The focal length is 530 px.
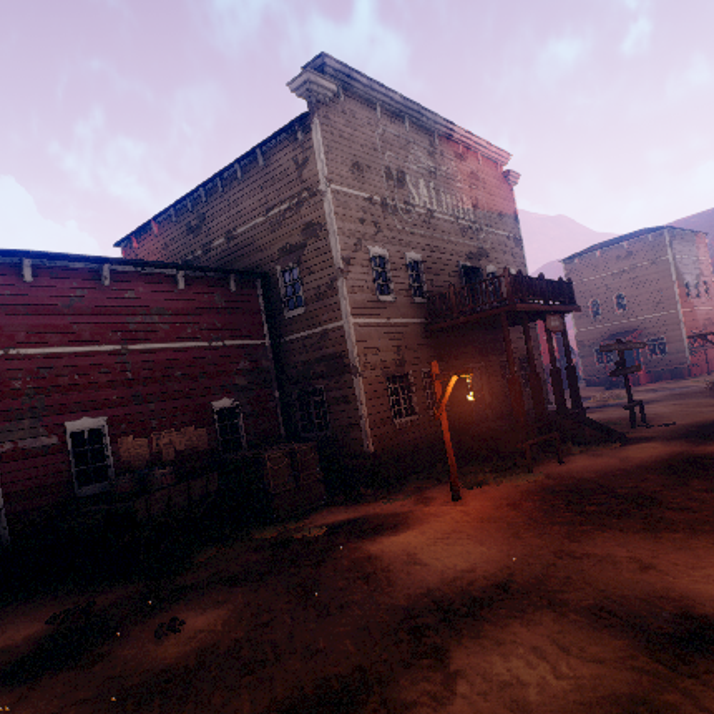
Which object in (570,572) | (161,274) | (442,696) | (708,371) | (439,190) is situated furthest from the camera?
(708,371)

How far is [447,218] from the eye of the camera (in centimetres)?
2097

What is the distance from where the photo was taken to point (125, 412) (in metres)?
12.7

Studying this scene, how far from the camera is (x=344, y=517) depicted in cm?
1282

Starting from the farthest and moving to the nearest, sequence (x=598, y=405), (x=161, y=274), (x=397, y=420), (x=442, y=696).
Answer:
(x=598, y=405) > (x=397, y=420) > (x=161, y=274) > (x=442, y=696)

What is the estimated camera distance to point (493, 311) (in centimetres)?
1679

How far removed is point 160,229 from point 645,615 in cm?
2054

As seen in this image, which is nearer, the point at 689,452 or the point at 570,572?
the point at 570,572

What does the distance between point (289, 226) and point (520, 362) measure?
515 inches

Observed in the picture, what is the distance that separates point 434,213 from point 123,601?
1638cm

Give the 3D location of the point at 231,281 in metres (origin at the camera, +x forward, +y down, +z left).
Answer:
(15.90, -2.26, 3.81)

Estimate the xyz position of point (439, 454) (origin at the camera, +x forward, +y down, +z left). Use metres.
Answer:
(18.01, 3.30, -2.73)

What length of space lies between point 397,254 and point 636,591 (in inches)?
517

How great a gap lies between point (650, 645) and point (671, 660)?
1.03 ft

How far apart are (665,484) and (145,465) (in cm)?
1187

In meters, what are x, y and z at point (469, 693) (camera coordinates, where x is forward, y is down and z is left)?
(4.88, 3.16, -1.04)

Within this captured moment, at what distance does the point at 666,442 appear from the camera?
1616cm

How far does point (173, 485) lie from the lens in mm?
10944

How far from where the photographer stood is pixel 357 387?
15.2 meters

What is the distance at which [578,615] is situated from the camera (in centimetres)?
612

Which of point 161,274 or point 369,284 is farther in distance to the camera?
point 369,284

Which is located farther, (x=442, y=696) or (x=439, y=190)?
(x=439, y=190)

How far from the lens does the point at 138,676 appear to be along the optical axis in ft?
20.0
